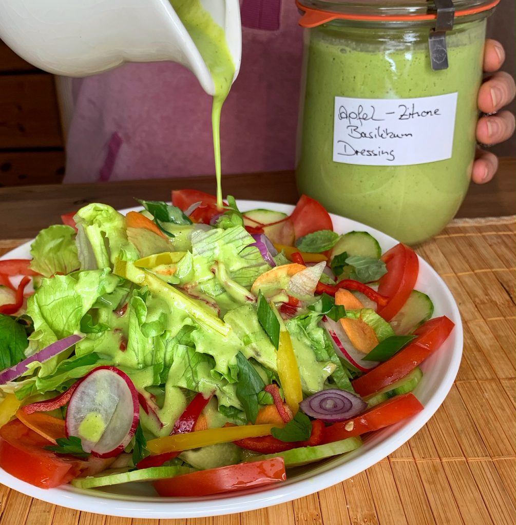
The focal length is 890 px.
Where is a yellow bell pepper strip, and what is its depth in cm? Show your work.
Location: (207, 438)
Opposite edges: (147, 447), (281, 425)
Size in pixels = √((281 − 147)² + (447 − 425)²) = 136 px
Actual size ≈ 6.4 cm
Distance = focal length × actual size / size in pixels = 890 × 6.4 / 136 = 41.9 cm
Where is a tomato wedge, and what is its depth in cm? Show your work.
Location: (224, 479)
Opposite edges: (155, 489), (284, 469)
Size in pixels = √((284 − 155)² + (489 − 469)²) = 131 px
Actual size ≈ 5.7 cm
Distance = focal length × actual size / size in pixels = 890 × 5.7 / 131 = 38.7 cm
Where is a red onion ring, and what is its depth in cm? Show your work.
Location: (332, 405)
Opposite edges: (299, 406), (366, 405)
Size in pixels = √((366 − 299)² + (406 − 405)²) = 67 px
Actual size ≈ 3.2 cm
Distance = focal length × actual size / size in pixels = 890 × 3.2 / 67 = 42.5 cm
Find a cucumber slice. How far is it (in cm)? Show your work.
Location: (130, 476)
Opposite edges: (71, 483), (192, 468)
Size in pixels = √((192 − 71)² + (483 − 468)²) = 122 px
Actual size ≈ 5.4 cm
Distance = focal length × actual size / size in pixels = 890 × 5.4 / 122 = 39.4 cm
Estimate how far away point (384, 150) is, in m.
0.539
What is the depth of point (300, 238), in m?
0.555
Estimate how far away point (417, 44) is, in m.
0.510
